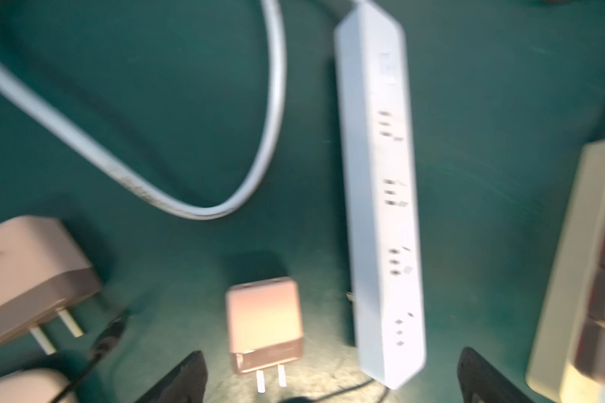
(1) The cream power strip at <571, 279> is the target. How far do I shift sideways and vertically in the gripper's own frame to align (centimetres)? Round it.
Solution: right 22 cm, down 7 cm
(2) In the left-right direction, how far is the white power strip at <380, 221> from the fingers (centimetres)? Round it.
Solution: right 3 cm
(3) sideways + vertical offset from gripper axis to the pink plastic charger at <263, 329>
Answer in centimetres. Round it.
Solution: left 4 cm, down 3 cm
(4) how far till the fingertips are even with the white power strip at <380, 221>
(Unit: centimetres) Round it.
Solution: 8 cm
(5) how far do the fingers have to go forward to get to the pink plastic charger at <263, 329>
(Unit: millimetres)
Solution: 38 mm
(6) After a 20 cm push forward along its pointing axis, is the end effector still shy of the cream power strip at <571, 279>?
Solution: no
